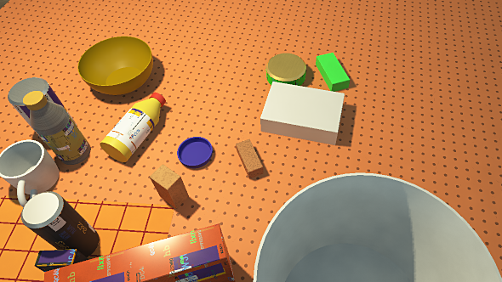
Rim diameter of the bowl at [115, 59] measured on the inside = 14.5 cm
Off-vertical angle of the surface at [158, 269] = 90 deg
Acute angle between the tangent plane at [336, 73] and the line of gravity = 90 deg
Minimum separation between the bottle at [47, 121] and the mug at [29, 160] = 0.7 cm
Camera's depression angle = 54 deg
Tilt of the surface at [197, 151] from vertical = 90 deg
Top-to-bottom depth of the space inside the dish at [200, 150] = 1.1 cm
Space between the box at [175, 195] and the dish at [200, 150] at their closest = 3.9 cm
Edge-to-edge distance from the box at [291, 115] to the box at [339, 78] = 3.5 cm
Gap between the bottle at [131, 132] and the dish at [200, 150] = 6.6 cm
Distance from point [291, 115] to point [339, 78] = 15.1 cm
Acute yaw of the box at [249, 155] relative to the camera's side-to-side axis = 69 deg
